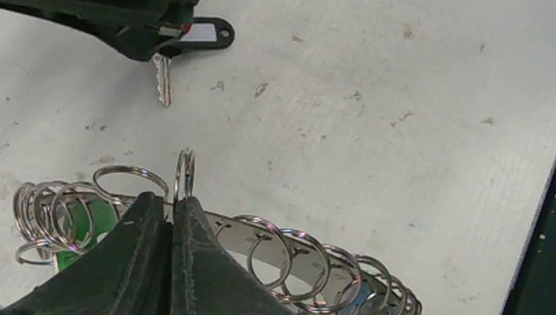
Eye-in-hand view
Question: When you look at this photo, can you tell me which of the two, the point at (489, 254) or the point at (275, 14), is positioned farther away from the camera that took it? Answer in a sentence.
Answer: My answer is the point at (275, 14).

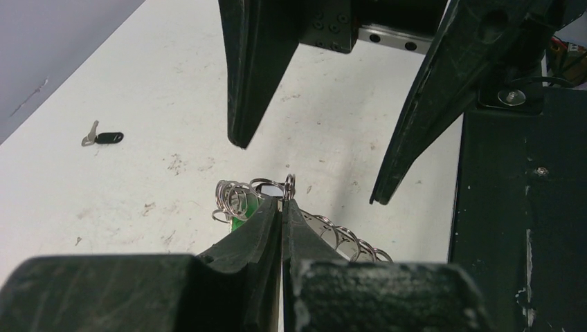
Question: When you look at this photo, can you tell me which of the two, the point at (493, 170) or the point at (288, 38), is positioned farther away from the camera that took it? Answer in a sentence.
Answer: My answer is the point at (493, 170).

